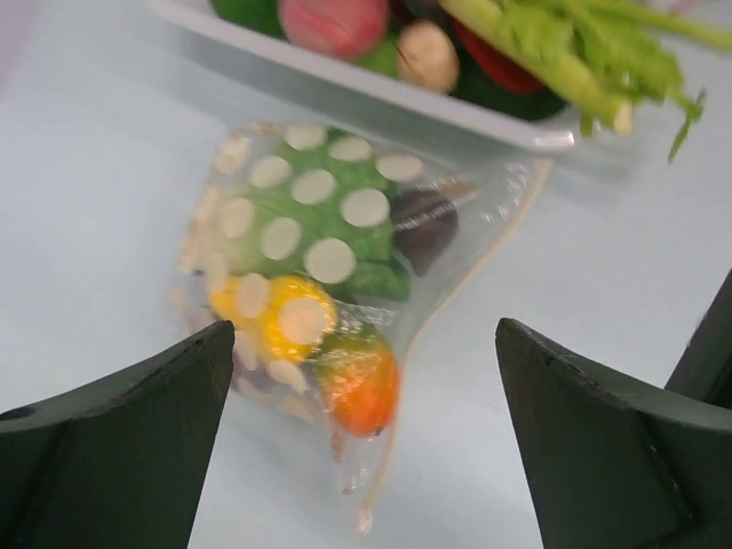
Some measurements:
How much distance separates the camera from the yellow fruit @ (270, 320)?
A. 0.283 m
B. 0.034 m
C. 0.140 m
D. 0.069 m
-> A
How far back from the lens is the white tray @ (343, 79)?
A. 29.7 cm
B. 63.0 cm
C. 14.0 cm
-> A
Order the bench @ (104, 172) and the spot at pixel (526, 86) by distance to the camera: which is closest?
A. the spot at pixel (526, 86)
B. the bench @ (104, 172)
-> A
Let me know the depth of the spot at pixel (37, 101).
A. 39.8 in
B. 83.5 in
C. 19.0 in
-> C
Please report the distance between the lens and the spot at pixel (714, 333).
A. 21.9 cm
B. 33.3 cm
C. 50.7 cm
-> B
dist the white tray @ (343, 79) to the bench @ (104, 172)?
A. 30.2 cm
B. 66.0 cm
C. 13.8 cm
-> A
